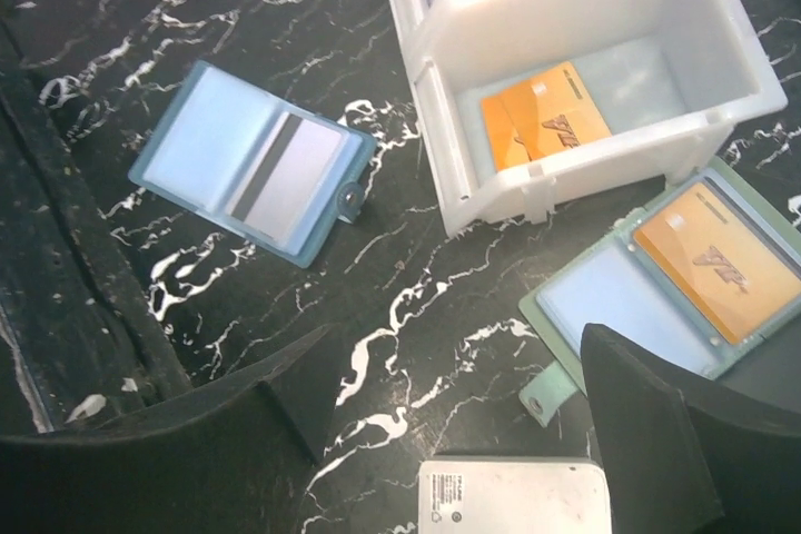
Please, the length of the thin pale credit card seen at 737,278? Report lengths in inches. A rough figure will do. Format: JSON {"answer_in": 3}
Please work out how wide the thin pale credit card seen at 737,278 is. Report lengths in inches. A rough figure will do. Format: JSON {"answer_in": 2}
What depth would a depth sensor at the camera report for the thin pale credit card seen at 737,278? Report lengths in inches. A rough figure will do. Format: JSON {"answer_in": 11}
